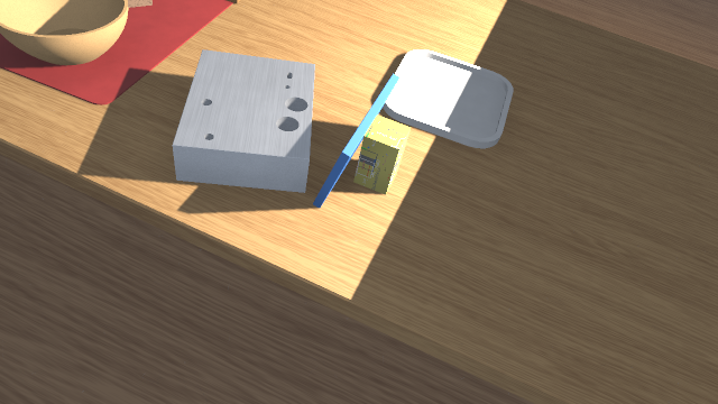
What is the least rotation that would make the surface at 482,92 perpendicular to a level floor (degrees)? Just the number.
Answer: 90
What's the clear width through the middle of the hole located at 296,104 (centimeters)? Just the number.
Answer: 2.5
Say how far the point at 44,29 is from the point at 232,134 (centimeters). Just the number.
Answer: 33.7
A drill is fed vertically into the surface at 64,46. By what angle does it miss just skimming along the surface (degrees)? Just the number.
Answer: 16
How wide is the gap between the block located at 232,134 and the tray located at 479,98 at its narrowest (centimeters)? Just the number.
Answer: 9.3
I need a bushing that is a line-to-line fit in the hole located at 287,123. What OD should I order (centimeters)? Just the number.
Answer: 2.5
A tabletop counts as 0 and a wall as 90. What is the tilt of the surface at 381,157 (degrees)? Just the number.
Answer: 90
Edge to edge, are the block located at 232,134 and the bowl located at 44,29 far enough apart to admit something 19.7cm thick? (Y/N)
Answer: N
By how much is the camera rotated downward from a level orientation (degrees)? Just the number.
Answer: 47
